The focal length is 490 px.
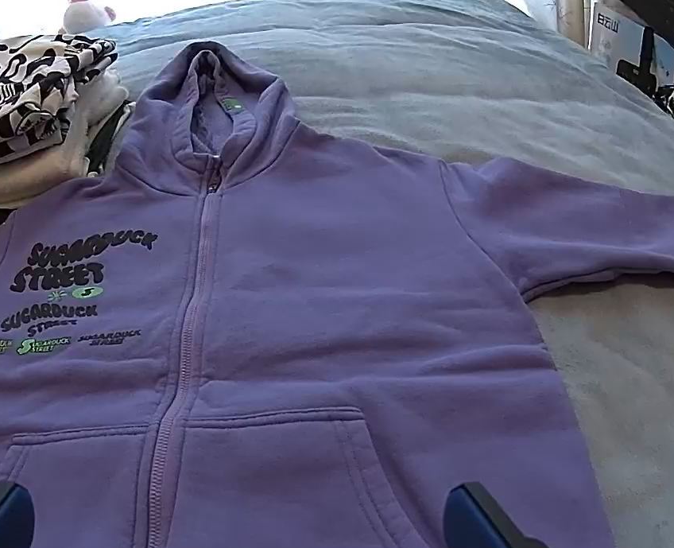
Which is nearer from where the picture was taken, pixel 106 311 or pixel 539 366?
pixel 539 366

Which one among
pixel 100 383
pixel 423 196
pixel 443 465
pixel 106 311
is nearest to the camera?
pixel 443 465

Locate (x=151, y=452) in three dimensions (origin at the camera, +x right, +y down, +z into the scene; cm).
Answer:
(-10.7, 10.3, 25.5)

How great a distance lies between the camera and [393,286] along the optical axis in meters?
0.369

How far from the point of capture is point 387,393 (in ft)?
0.946

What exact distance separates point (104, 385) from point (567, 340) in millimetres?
340

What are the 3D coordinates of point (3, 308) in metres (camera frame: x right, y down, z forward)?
(-0.294, 0.023, 0.360)

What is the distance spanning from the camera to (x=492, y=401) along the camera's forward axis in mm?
287

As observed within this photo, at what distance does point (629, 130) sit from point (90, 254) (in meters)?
0.718

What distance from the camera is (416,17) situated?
912 millimetres

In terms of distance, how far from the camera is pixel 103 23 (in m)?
1.194

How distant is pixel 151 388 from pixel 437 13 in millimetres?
965

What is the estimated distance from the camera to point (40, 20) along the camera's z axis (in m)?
1.178

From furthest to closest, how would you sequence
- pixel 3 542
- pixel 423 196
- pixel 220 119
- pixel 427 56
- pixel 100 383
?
pixel 427 56 → pixel 220 119 → pixel 423 196 → pixel 100 383 → pixel 3 542

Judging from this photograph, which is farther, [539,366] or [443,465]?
[539,366]

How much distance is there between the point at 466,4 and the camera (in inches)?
39.98

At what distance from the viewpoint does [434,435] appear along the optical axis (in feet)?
0.878

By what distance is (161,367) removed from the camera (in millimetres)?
315

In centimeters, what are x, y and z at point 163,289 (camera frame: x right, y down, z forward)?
(-14.2, 1.1, 38.2)

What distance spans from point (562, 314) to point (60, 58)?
24.88 inches

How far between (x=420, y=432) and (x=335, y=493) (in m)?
0.062

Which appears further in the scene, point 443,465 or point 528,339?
point 528,339

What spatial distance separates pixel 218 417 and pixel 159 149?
14.14 inches
